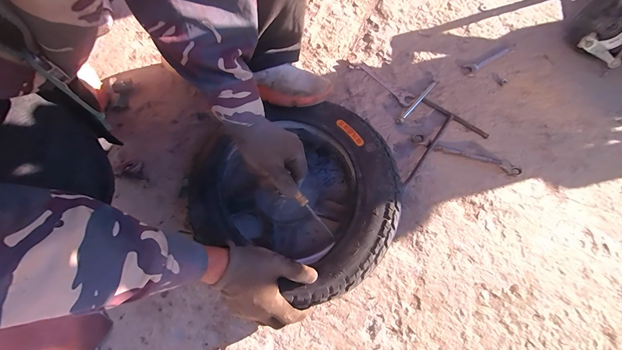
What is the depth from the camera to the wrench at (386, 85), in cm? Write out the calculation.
Opposite edges: (348, 56), (410, 103)
Physical span across the view ≈ 17.8 cm
Span in pixels = √((410 - 348)² + (103 - 56)²) = 78 px
Focal length ≈ 280 px
Distance = focal length × physical span / span in pixels = 280 × 17.8 / 78 = 63.9 cm
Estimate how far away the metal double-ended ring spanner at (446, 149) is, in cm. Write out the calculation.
Opposite edges: (412, 136), (521, 172)
Physical span across the view ≈ 23.4 cm
Span in pixels = √((521 - 412)² + (172 - 136)²) = 115 px
Distance = focal length × physical span / span in pixels = 280 × 23.4 / 115 = 57.0 cm
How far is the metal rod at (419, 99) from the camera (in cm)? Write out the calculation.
Opposite edges: (435, 80), (397, 123)
Physical span across the view ≈ 12.6 cm
Span in pixels = √((435 - 397)² + (123 - 80)²) = 57 px
Distance = focal length × physical span / span in pixels = 280 × 12.6 / 57 = 61.9 cm
